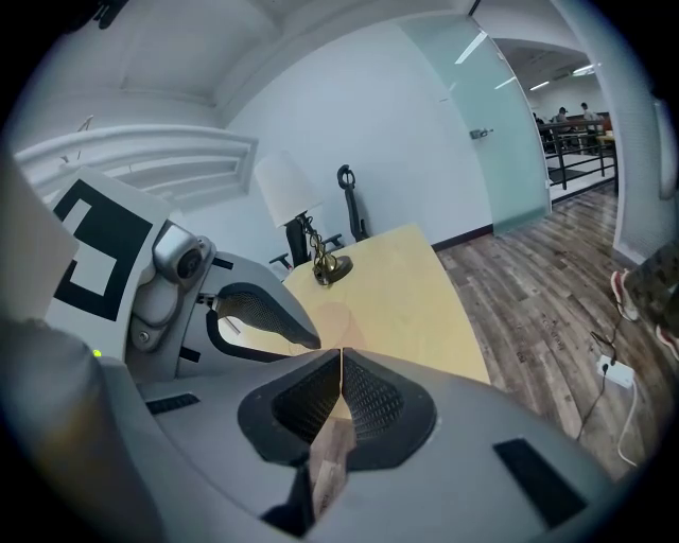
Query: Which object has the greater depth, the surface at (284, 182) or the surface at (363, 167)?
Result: surface at (363, 167)
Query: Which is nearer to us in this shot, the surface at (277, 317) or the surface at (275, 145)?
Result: surface at (277, 317)
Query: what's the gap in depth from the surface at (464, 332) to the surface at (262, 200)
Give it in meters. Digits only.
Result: 1.56
